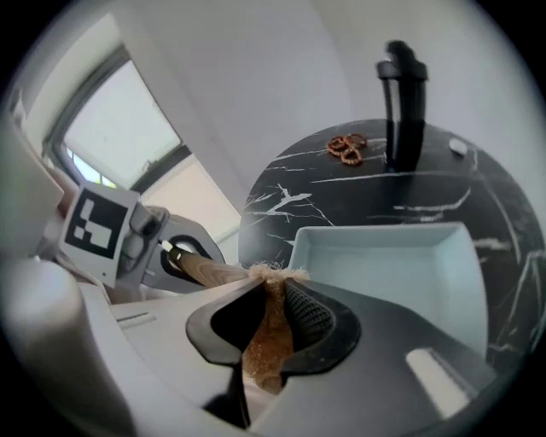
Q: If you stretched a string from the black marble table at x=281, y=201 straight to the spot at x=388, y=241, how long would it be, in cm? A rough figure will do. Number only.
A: 19
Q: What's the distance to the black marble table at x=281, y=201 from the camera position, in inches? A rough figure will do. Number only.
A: 10
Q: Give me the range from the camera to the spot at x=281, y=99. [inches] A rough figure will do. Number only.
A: 20
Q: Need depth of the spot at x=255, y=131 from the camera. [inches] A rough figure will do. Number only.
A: 22
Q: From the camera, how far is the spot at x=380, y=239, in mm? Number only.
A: 112
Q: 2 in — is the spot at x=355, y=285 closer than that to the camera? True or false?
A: False.
